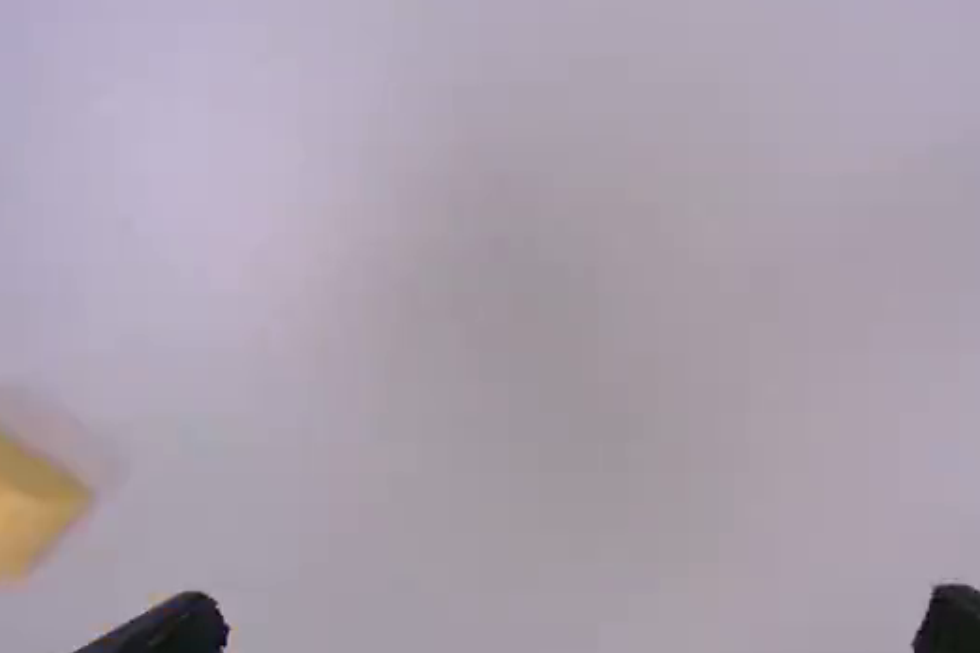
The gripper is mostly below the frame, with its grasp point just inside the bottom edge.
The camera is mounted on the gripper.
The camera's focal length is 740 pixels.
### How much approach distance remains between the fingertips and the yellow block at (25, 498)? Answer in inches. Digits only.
3.8

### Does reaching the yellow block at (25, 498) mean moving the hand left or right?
left

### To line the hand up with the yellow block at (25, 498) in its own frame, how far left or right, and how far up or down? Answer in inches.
6.1 left and 2.0 down

